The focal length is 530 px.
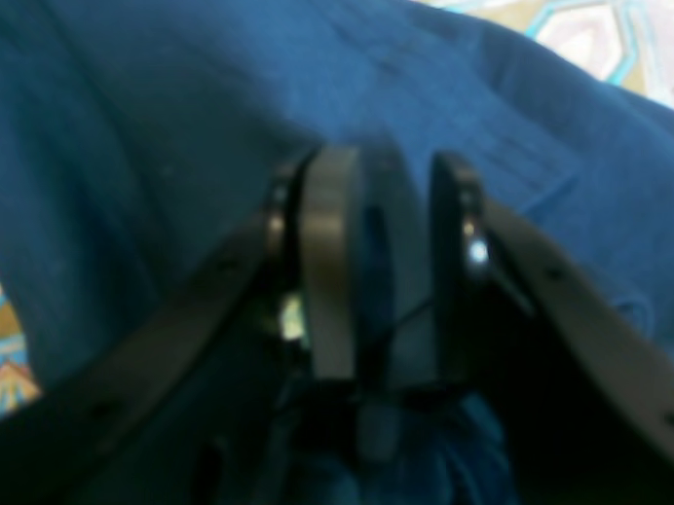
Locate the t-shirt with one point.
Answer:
(150, 46)

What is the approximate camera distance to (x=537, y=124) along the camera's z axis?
0.148 metres

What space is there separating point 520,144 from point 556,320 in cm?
9.1

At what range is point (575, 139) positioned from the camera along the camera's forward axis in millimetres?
144

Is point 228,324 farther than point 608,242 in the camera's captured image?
No

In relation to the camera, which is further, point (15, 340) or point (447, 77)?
point (15, 340)

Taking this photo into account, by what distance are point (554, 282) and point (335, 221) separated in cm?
3.6

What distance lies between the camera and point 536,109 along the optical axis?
14.8 cm

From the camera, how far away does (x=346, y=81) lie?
15.7 centimetres

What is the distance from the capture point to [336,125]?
15.4 centimetres

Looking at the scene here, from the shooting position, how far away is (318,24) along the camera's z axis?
0.161 m

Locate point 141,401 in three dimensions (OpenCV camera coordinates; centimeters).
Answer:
(-2.1, 1.6, 6.1)

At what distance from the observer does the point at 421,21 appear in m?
0.159

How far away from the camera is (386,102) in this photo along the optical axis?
15.5cm

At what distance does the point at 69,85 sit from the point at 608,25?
0.571 feet

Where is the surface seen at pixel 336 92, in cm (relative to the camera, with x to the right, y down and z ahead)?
(0.0, -4.7, 15.6)

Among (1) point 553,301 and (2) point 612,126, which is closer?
(1) point 553,301

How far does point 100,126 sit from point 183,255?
48 mm
